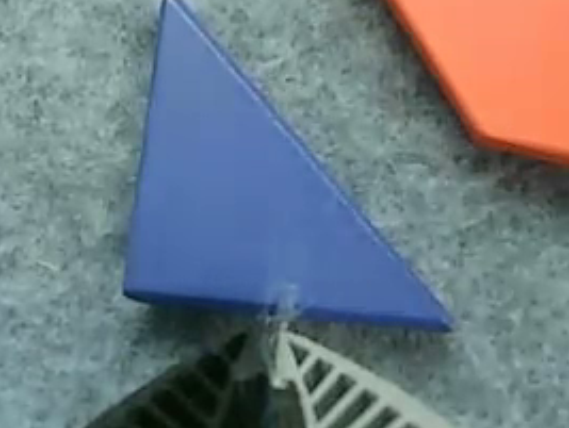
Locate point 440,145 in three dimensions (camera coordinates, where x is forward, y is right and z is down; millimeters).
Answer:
(142, 23, -10)

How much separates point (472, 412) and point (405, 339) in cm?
1.4

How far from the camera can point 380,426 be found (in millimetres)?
105

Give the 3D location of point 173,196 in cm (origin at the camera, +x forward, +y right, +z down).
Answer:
(13.5, -1.6, -0.2)

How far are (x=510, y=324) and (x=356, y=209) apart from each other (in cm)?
2.8

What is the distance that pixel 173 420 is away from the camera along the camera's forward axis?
112 millimetres

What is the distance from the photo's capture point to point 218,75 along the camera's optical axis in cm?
13.7

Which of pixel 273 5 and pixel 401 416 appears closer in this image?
pixel 401 416

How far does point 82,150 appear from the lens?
14.9 centimetres

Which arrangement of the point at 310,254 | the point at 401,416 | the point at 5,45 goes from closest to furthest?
the point at 401,416, the point at 310,254, the point at 5,45

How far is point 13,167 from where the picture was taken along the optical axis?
14.9cm

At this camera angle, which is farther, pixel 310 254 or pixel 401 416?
pixel 310 254

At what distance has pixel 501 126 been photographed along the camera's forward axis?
0.432 feet

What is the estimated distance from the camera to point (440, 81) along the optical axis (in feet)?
0.445

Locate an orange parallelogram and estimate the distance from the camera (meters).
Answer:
(516, 30), 0.133 meters

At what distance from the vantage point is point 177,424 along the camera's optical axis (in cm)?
11.2

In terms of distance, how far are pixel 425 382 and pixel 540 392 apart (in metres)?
0.016

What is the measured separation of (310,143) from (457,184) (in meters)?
0.023

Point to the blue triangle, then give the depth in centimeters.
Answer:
(239, 199), 13.4 centimeters
